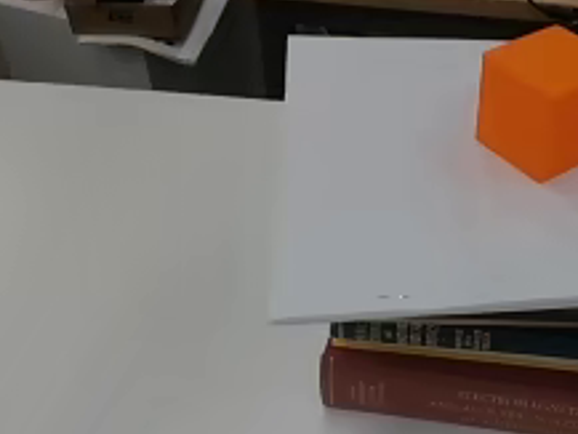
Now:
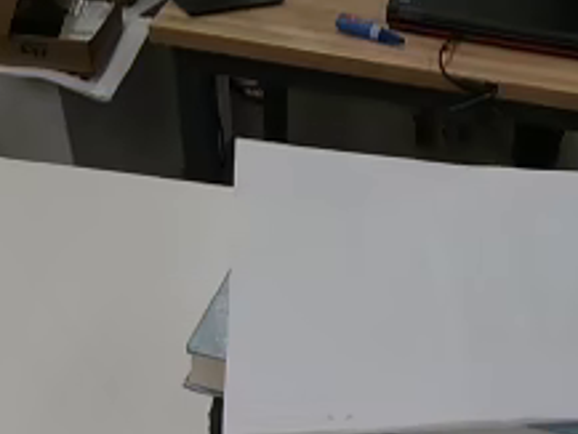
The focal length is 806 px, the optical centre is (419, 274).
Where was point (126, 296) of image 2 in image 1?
[228, 207]
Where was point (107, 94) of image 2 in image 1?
[192, 57]
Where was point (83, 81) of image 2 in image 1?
[169, 46]
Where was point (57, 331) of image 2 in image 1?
[164, 239]
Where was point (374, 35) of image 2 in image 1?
out of view
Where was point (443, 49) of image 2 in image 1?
out of view
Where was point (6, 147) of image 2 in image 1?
hidden
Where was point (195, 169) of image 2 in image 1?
hidden
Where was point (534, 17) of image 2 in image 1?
out of view
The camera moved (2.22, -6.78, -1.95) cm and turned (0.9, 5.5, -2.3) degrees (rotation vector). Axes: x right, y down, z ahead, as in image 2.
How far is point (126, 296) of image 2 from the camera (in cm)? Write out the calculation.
In image 1: (228, 207)
Lens distortion: small
With the camera's turn undone = (228, 207) rotated by (-0.9, -5.5, 2.3) degrees = (147, 209)
Shift in y = 209 - 296 = -87 px
Pixels from centre = 209 - 274 = -65 px
Depth = (focal length * move down - pixels from centre * move ahead) / shift = (806 * (-6.78) - (-65) * (-1.95)) / (-87) = (-5464.68 - 126.75) / (-87) = -5591.43 / (-87) = 64.3 cm
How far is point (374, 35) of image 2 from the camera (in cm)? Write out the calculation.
In image 1: out of view, so can't triangulate
Depth by eye: about 123.7 cm
